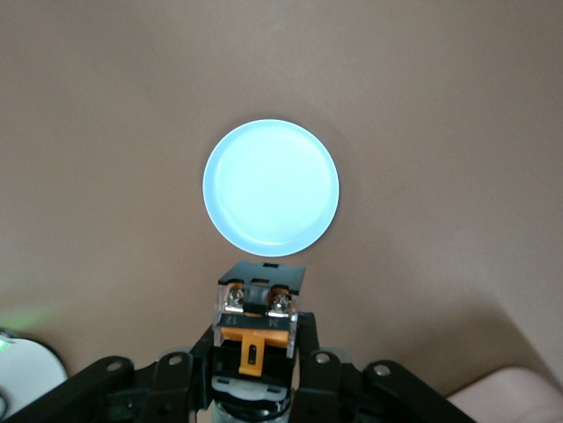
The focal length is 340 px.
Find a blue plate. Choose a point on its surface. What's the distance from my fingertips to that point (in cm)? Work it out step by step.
Where the fingertips would meet: pixel (262, 344), depth ≈ 16.4 cm
Blue plate: pixel (270, 176), depth ≈ 47.2 cm
Ahead = object depth - fingertip depth = 47.2 - 16.4 = 30.8 cm
Right of the fingertips ≈ -0.9 cm
Down from the fingertips ≈ -11.5 cm
Total distance = sqrt(ahead^2 + right^2 + down^2) = sqrt(30.8^2 + (-0.9)^2 + (-11.5)^2) = 32.9 cm
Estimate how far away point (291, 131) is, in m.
0.452
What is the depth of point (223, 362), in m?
0.128
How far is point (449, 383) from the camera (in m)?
0.502
